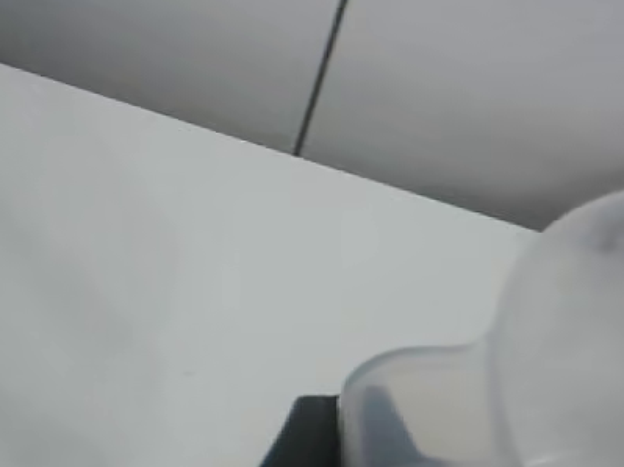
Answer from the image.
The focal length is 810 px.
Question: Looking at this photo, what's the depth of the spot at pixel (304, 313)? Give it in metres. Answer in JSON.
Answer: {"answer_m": 0.365}

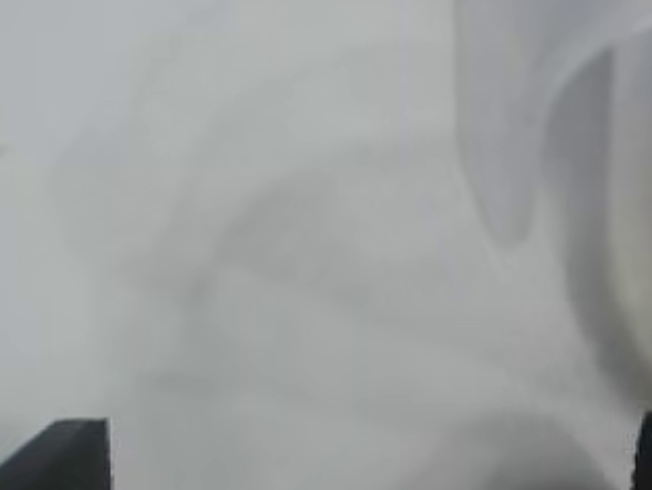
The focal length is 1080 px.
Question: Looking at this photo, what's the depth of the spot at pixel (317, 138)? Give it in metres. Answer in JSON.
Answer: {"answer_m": 0.183}

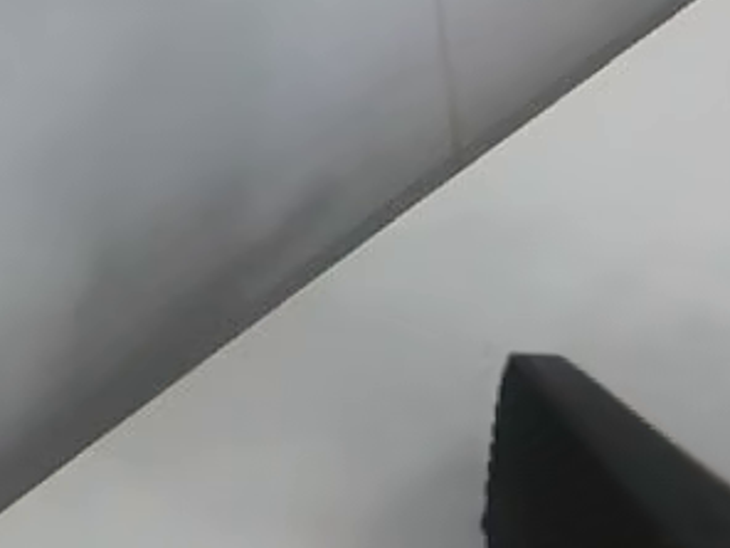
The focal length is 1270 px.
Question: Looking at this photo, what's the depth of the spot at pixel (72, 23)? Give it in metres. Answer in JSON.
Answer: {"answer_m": 0.450}

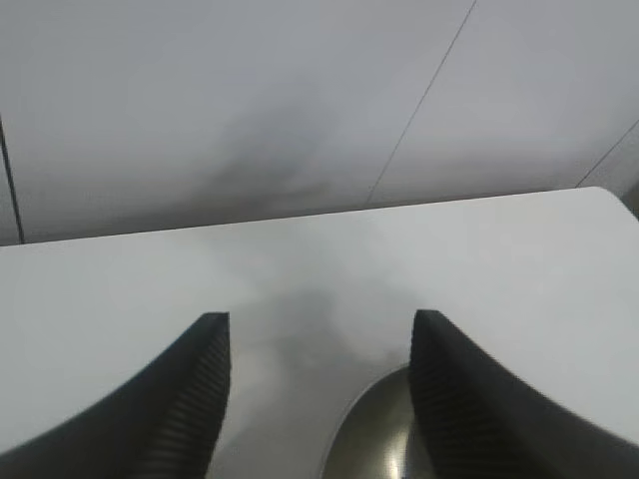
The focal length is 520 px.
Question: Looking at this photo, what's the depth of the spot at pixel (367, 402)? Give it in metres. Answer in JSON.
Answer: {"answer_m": 0.392}

